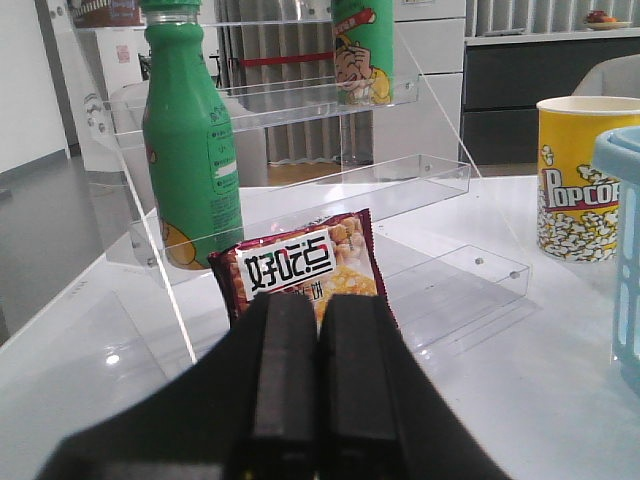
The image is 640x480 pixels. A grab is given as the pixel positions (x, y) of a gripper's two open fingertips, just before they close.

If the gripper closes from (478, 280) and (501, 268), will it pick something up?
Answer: No

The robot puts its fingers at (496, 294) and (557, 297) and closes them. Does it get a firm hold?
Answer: No

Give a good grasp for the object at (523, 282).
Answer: [[501, 285], [537, 283]]

